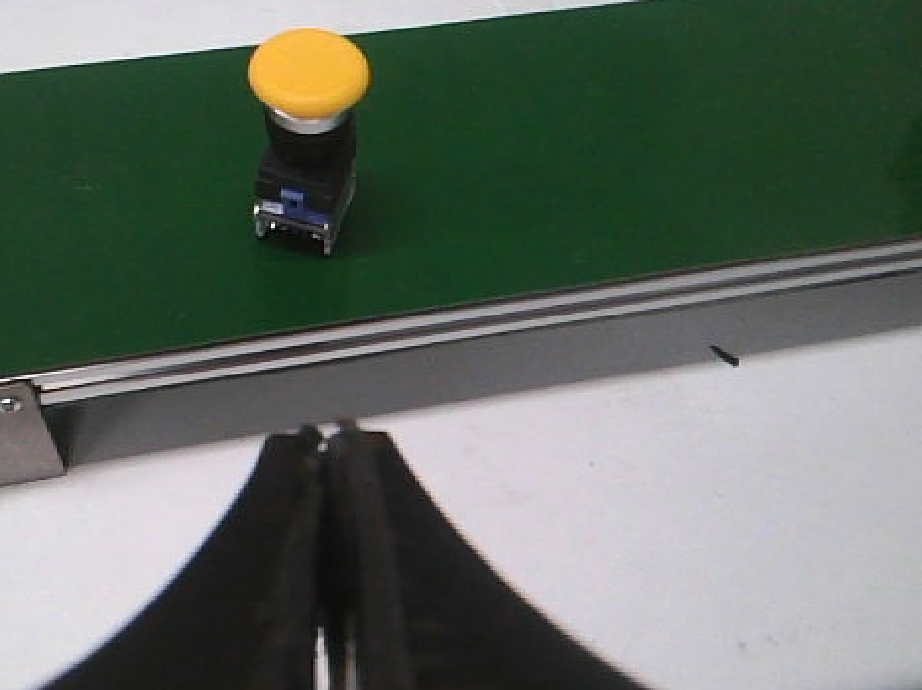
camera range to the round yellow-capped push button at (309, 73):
30 cm
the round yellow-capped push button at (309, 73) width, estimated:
4 cm
